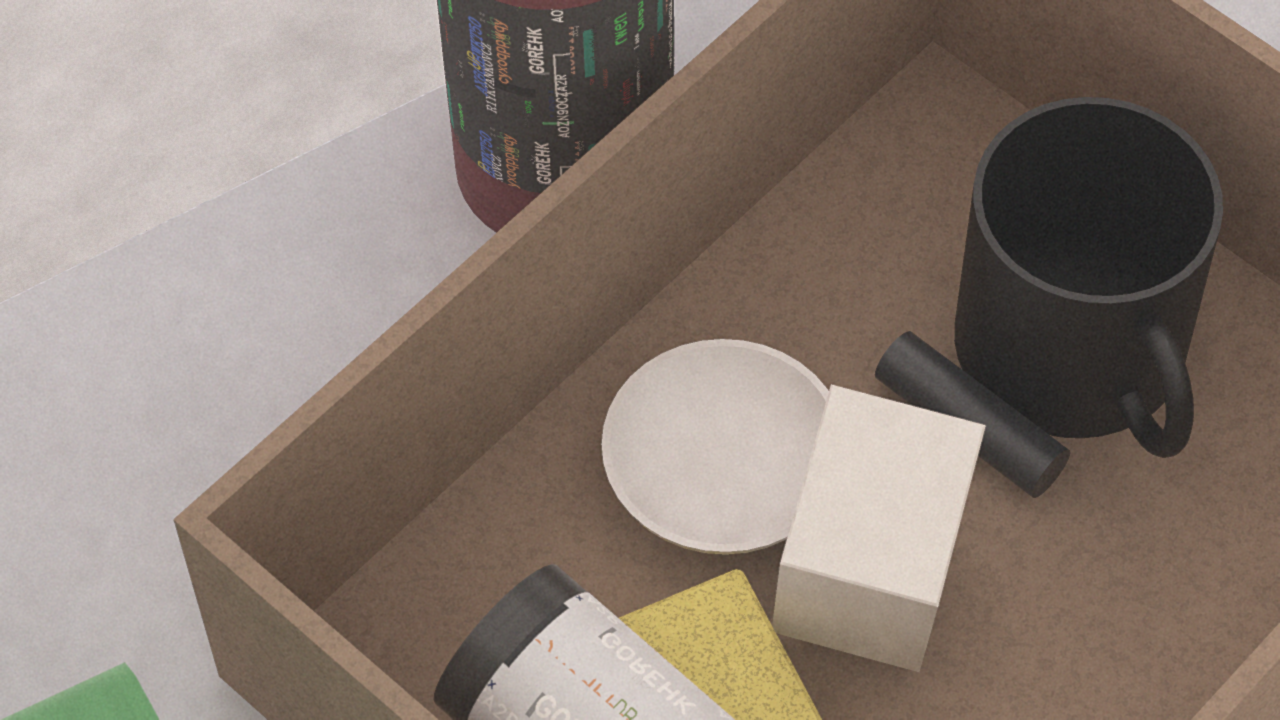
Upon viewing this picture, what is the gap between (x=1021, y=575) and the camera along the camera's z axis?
1.167 meters

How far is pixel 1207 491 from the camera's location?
1184mm

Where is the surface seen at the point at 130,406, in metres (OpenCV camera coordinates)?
(-0.195, 0.018, 1.213)

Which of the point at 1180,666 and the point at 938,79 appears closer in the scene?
the point at 1180,666

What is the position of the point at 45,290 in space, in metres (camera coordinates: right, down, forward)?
(-0.232, -0.027, 1.241)

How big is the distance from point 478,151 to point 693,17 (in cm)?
14.1

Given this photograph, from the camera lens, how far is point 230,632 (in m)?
1.097

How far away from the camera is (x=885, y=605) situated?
1073mm

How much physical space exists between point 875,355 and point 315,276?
221mm

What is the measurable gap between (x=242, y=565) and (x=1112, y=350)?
1.066 feet

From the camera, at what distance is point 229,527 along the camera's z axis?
1.068 metres

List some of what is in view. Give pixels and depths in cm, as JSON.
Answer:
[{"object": "cylinder", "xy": [973, 402], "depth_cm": 118.0}, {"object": "mug", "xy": [1089, 235], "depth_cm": 123.2}]

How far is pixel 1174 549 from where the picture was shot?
1.172 meters

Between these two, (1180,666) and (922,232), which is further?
(922,232)

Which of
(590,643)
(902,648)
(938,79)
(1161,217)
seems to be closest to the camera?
(590,643)

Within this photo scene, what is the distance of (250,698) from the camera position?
114.1 cm

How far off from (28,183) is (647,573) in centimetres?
63.8

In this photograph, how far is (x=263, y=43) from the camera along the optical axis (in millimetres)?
1708
